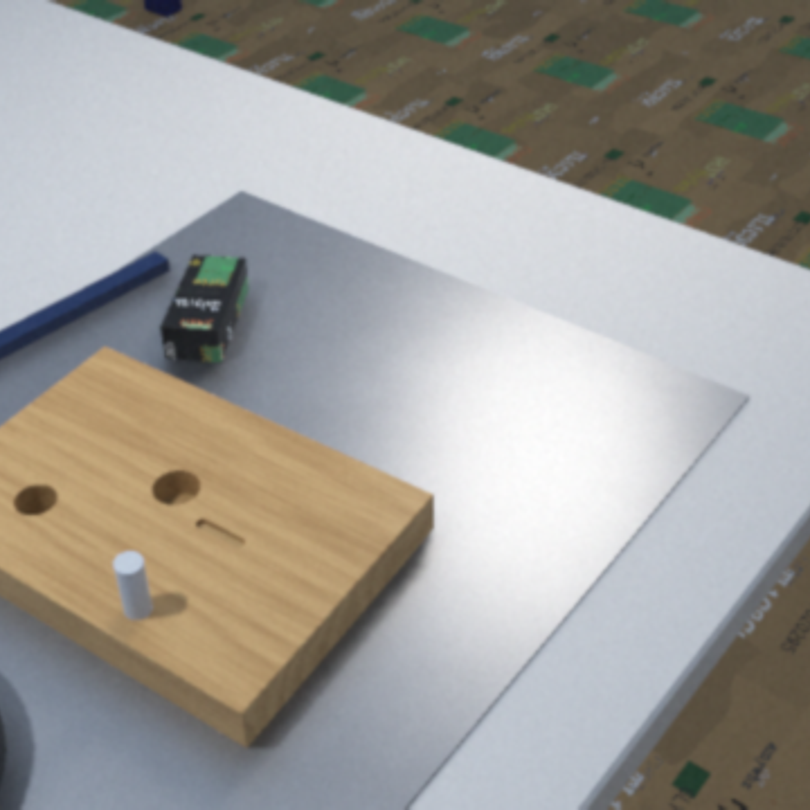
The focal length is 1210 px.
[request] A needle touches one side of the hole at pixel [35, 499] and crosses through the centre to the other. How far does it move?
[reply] 0.7 inches
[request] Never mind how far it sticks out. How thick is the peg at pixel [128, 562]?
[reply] 0.4 inches
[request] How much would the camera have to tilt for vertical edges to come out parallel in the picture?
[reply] 41°
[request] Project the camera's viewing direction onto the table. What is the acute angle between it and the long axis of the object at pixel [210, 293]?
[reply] 7°
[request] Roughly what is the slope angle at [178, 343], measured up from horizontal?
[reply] 90°
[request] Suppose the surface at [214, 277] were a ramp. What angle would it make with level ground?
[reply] 0°
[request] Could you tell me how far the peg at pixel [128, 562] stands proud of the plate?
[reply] 1.0 inches
